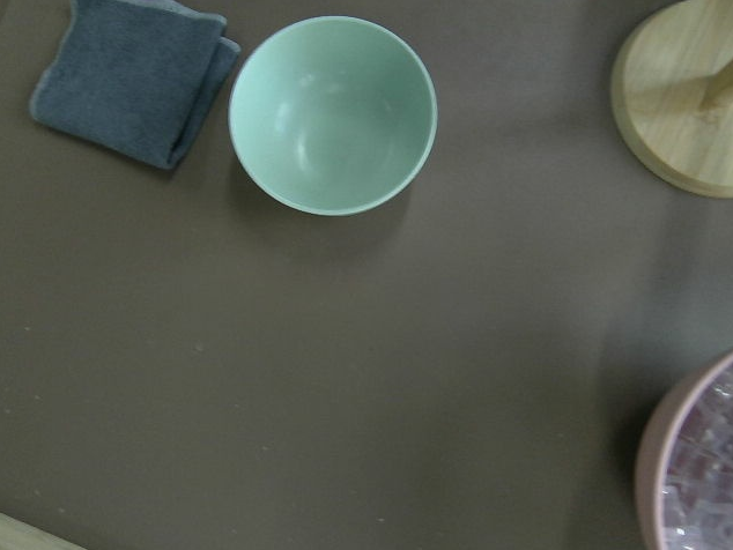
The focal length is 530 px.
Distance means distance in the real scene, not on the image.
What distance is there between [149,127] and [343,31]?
0.533 ft

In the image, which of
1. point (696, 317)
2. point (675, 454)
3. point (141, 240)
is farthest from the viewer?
point (141, 240)

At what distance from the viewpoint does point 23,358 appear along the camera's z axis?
392mm

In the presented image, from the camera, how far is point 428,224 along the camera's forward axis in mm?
388

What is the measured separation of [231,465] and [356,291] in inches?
5.85

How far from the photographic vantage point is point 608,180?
38.3cm

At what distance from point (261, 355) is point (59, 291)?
6.31 inches

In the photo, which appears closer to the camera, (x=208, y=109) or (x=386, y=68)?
(x=386, y=68)

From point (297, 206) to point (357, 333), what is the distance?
0.100 meters

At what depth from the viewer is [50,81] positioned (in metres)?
0.412

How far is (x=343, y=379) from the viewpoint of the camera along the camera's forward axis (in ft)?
1.233

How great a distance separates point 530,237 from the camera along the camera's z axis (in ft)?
1.251

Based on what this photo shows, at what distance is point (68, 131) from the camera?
408 mm

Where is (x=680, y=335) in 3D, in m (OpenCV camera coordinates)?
(0.214, 0.041, 0.364)

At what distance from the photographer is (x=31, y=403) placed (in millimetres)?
387

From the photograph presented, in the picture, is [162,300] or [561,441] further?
[162,300]

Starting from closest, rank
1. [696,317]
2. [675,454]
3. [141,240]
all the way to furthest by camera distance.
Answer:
[675,454], [696,317], [141,240]

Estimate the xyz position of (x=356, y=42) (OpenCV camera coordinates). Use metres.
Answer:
(-0.007, -0.160, 0.367)

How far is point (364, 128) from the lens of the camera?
393 mm

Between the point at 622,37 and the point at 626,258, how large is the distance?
6.63 inches

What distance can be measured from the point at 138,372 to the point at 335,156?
0.695 ft

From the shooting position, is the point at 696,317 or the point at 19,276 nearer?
the point at 696,317

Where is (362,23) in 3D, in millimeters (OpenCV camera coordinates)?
(-3, -168, 357)
